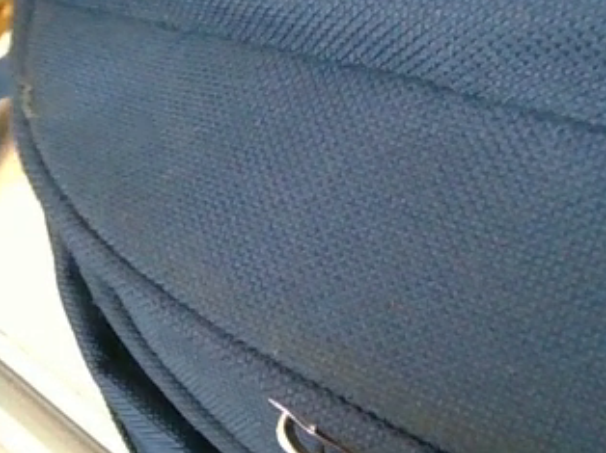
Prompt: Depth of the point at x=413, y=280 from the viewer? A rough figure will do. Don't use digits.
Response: three inches

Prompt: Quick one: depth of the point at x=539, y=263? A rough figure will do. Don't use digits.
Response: three inches

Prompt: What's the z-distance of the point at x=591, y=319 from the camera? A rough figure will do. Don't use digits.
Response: three inches

